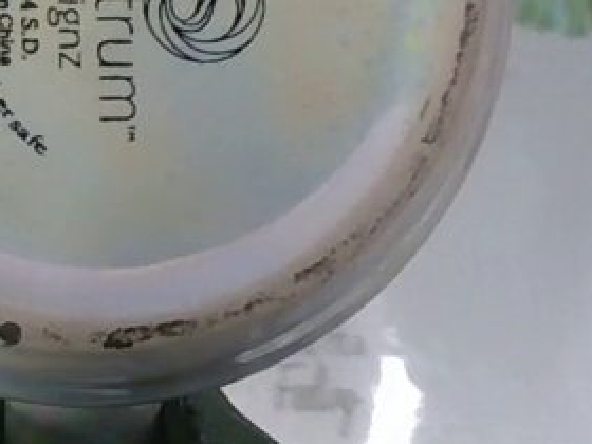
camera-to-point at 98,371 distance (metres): 0.08
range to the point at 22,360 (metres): 0.08
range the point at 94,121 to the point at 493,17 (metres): 0.04
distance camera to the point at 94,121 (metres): 0.08
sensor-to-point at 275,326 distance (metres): 0.09
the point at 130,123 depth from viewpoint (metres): 0.08
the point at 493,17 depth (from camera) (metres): 0.09
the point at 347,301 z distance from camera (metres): 0.09
